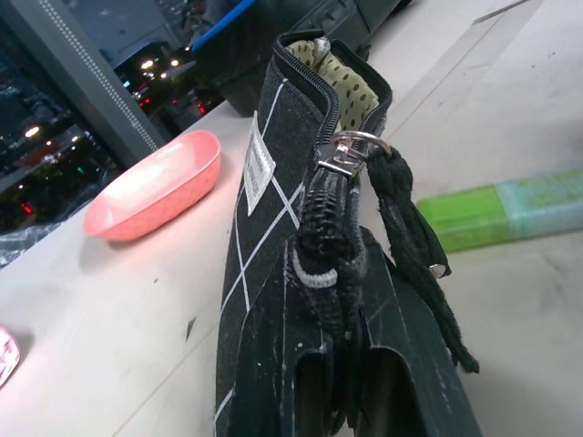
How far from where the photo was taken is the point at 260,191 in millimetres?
146

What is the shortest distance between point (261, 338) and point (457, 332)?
0.156 feet

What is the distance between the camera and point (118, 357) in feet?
0.698

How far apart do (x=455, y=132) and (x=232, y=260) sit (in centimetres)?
16.4

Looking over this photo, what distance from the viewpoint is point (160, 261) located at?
284 mm

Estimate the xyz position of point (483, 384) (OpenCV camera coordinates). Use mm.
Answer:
(59, 51, 109)

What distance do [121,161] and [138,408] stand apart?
2.322ft

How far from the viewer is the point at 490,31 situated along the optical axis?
0.327m

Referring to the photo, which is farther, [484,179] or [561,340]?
[484,179]

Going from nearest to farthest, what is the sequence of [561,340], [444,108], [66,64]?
1. [561,340]
2. [444,108]
3. [66,64]

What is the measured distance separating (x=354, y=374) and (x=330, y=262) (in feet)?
0.066

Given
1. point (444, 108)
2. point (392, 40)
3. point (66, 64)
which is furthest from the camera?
point (66, 64)

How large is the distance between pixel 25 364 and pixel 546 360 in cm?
31.1

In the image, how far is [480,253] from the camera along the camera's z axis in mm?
150

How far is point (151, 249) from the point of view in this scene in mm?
309

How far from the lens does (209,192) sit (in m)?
0.347

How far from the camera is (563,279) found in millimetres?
126

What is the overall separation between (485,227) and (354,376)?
11.7 centimetres

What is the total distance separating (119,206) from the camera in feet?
1.200

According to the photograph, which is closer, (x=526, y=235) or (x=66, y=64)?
(x=526, y=235)

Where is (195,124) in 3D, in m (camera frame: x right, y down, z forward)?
(-0.154, -0.151, 0.571)

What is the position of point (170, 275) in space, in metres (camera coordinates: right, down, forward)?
(-0.087, 0.041, 0.259)

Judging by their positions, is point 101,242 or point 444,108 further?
point 101,242
